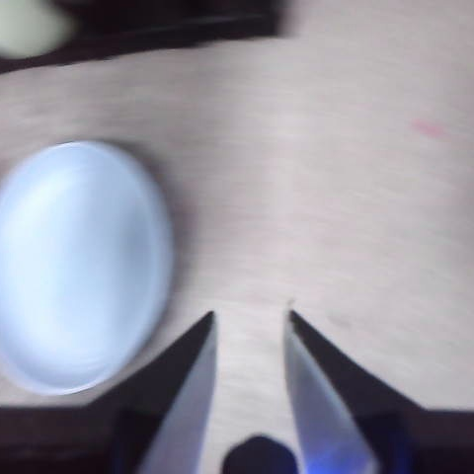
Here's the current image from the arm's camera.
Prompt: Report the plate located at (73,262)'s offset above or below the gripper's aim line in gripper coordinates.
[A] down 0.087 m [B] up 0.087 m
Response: A

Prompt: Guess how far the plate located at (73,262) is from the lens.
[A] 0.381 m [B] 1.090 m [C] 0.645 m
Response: A

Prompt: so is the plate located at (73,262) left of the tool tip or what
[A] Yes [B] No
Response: A

